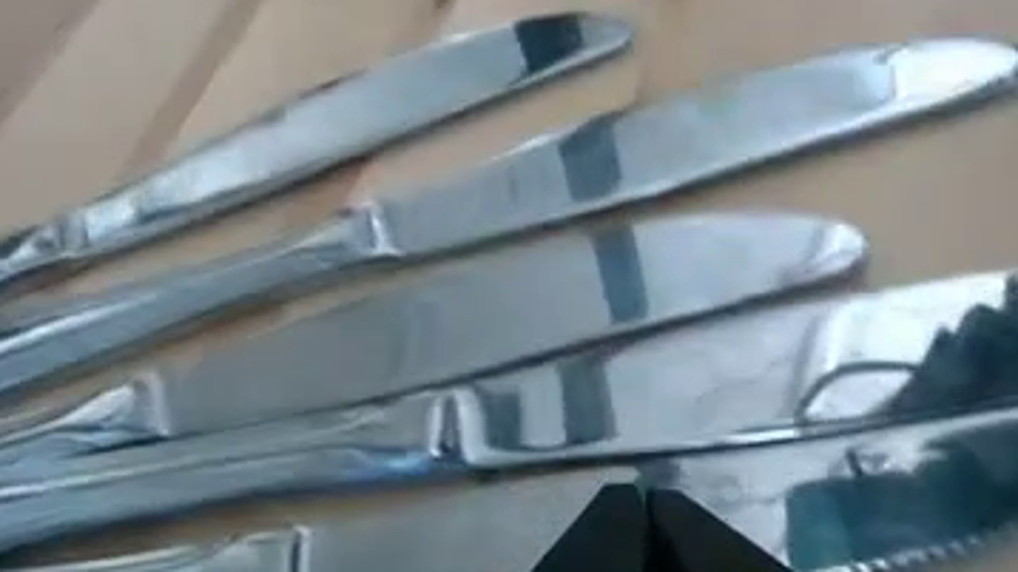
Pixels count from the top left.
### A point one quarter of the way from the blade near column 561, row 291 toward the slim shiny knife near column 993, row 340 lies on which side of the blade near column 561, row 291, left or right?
Right.

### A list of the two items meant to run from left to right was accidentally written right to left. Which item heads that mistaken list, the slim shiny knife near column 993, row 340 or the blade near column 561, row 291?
The slim shiny knife.

